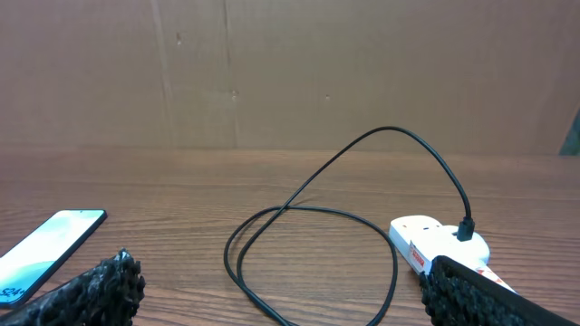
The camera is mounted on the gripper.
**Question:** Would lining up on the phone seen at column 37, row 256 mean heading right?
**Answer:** No

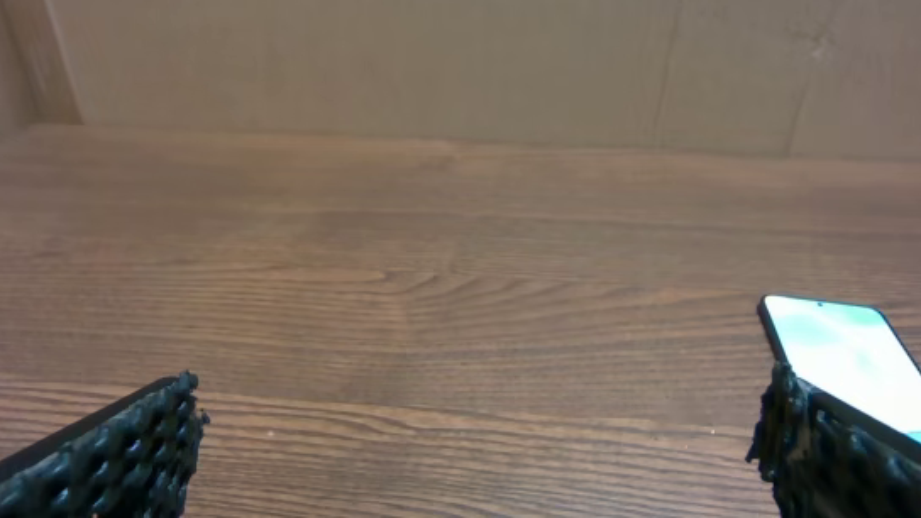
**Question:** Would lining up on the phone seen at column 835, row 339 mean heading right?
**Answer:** Yes

